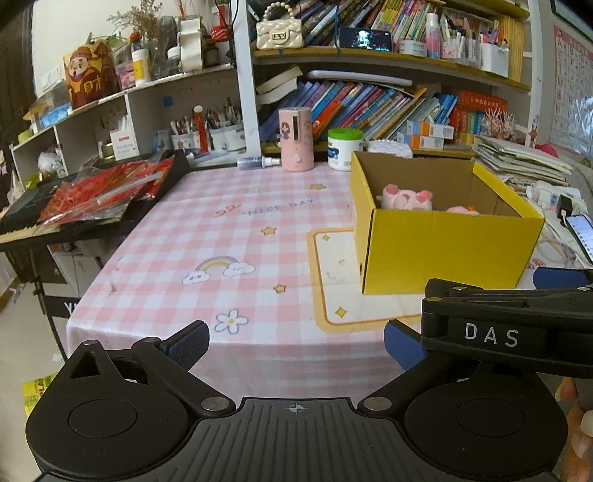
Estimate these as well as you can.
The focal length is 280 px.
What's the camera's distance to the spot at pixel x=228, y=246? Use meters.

0.447 meters

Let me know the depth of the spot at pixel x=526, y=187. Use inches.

22.6 inches

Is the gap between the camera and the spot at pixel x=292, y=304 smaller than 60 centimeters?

Yes

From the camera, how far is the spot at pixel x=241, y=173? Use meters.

0.727 meters

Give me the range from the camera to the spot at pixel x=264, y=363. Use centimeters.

30.5 centimeters

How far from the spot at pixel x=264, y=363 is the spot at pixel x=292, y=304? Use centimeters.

8.0 centimeters

